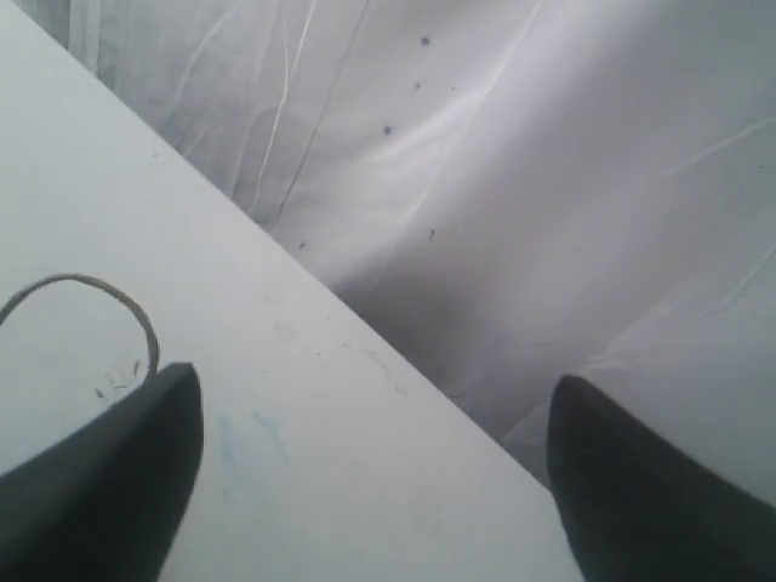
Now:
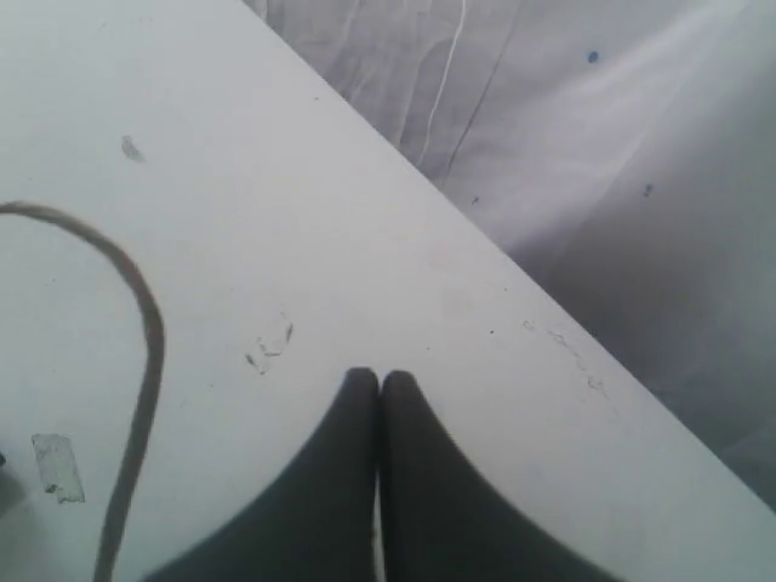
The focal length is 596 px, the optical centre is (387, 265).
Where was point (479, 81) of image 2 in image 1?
[300, 145]
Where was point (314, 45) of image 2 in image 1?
[147, 103]
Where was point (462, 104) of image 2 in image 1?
[287, 163]
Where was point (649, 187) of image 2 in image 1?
[432, 231]
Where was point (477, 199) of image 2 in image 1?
[303, 243]
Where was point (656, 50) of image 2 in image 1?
[429, 131]
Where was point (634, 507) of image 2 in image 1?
[430, 481]
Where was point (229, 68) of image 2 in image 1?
[65, 126]
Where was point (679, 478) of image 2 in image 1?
[463, 455]
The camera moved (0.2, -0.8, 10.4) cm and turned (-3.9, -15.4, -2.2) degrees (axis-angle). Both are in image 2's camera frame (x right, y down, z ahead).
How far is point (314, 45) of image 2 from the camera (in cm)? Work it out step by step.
Match in image 1: (147, 103)
Lens distortion: small
Without the rotation = (147, 103) rotated by (3.9, 15.4, 2.2) degrees = (322, 65)
Shift in y = 65 − 45 = 20 px
Pixels from centre = 65 − 265 = -200 px
Depth = (focal length × move down − pixels from centre × move ahead) ÷ shift = (596 × (-0.8) − (-200) × 10.4) ÷ 20 = (-476.8 − (-2080)) ÷ 20 = 1603.2 ÷ 20 = 80.2 cm
